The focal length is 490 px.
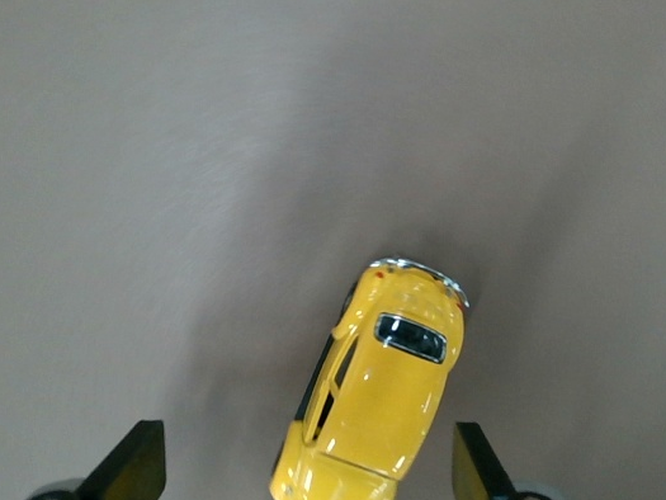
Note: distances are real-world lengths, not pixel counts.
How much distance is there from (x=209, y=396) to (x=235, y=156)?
96 mm

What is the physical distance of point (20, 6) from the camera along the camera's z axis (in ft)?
0.59

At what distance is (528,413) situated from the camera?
0.20 m

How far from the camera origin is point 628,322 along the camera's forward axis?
0.20 metres

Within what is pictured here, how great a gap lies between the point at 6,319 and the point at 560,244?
22.1 centimetres

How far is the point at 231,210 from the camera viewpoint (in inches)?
7.51

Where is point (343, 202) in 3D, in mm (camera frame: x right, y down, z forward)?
(4, -18, 192)

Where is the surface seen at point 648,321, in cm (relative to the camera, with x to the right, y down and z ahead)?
(13.1, 3.0, 20.0)

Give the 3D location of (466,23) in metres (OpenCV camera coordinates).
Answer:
(0.051, -0.086, 0.185)

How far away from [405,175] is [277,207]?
5.1 cm

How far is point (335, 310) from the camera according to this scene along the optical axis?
0.20 m

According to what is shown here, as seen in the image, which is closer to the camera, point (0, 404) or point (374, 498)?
point (374, 498)

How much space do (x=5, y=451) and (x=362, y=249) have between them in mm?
165

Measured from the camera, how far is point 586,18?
0.19 metres

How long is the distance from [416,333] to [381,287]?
21 mm

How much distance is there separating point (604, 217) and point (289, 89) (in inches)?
5.30

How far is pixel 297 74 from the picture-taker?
186 mm

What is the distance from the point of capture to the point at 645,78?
189mm

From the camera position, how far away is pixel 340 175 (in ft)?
0.62
